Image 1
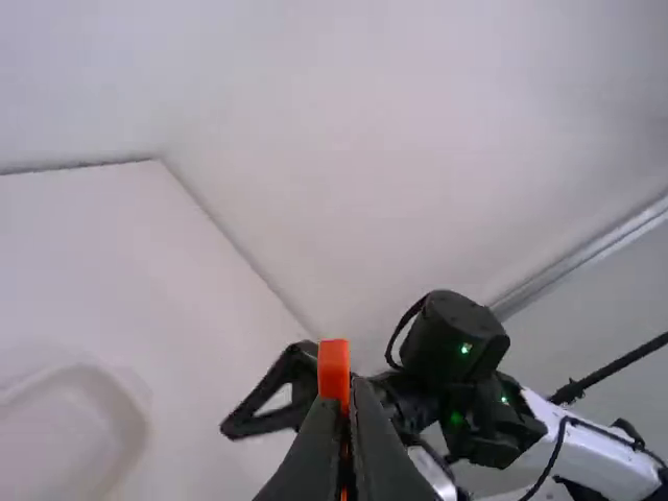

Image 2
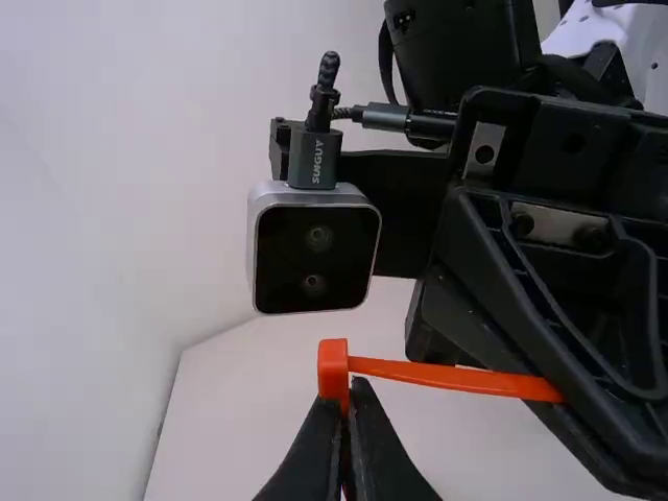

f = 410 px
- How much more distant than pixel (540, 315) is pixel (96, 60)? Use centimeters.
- Around 62.4 centimeters
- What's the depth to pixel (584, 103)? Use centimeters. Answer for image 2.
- Around 12.8 centimeters
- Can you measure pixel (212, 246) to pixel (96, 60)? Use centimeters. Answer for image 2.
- Around 39.5 centimeters
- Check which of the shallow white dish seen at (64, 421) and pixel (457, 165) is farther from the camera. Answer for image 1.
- Pixel (457, 165)
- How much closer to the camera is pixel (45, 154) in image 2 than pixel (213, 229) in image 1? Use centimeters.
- 23.8 centimeters
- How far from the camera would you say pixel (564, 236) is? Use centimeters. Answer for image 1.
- Around 90.8 centimeters
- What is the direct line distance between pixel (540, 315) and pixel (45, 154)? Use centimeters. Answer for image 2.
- Around 90.4 centimeters
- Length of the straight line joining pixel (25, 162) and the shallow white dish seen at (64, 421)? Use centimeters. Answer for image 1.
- Around 40.8 centimeters
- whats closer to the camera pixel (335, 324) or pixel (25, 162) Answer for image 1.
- Pixel (25, 162)
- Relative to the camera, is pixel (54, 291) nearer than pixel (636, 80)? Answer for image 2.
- No
